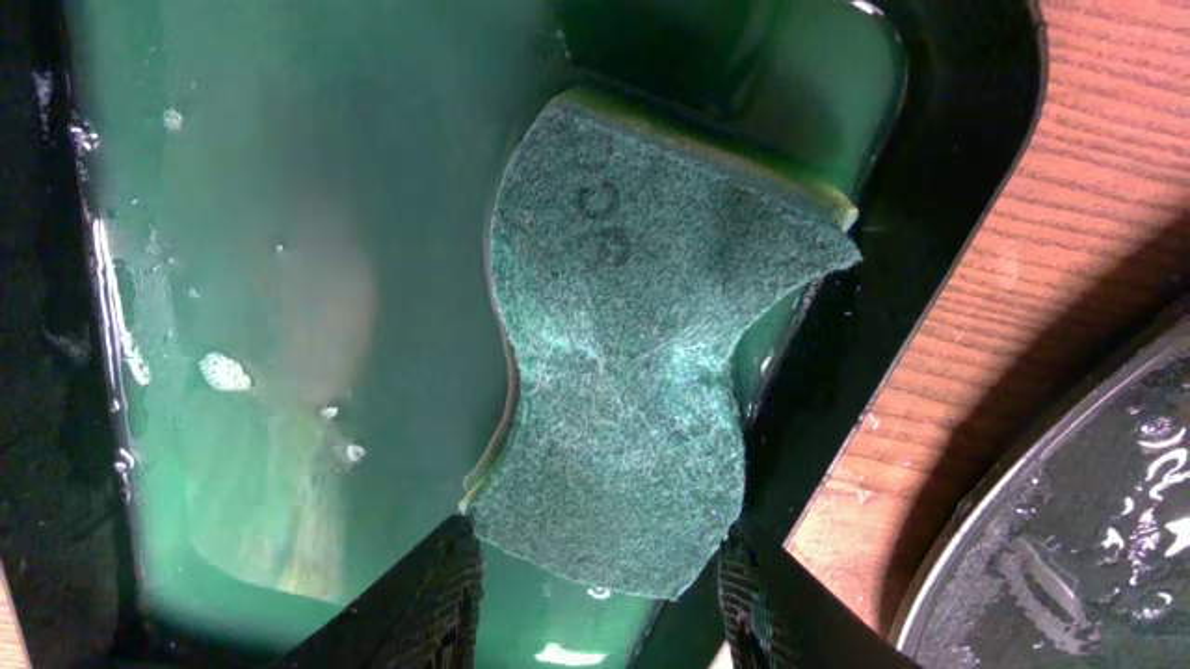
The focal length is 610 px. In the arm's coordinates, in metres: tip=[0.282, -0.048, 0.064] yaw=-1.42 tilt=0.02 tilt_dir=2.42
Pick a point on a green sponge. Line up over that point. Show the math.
Green sponge: pixel (640, 354)
Where the gripper would land: (599, 393)
Offset right in the image ≈ 0.009 m
Offset up in the image ≈ 0.011 m
Image right, in the arm's axes = (cos(yaw), sin(yaw)) = (cos(-1.42), sin(-1.42)) = (0.150, -0.989)
Image up, in the arm's axes = (-sin(yaw), cos(yaw)) = (0.989, 0.150)
Move = offset right * image right + offset up * image up = 0.009 * (0.150, -0.989) + 0.011 * (0.989, 0.150) = (0.012, -0.007) m
New position = tip + move = (0.282, -0.048) + (0.012, -0.007) = (0.294, -0.055) m
Distance to move = sqrt(0.012^2 + (-0.007)^2) = 0.014 m
Lined up to begin with (within 0.02 m)? 0.014 < 0.02, so yes
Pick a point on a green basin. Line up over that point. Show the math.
Green basin: pixel (279, 279)
Where the gripper would land: (599, 393)
Offset right in the image ≈ -0.083 m
Offset up in the image ≈ 0.016 m
Image right, in the arm's axes = (cos(yaw), sin(yaw)) = (cos(-1.42), sin(-1.42)) = (0.150, -0.989)
Image up, in the arm's axes = (-sin(yaw), cos(yaw)) = (0.989, 0.150)
Move = offset right * image right + offset up * image up = -0.083 * (0.150, -0.989) + 0.016 * (0.989, 0.150) = (0.003, 0.084) m
New position = tip + move = (0.282, -0.048) + (0.003, 0.084) = (0.285, 0.036) m
Distance to move = sqrt(0.003^2 + 0.084^2) = 0.084 m
Lined up to begin with (within 0.02 m)? 0.084 >= 0.02, so no
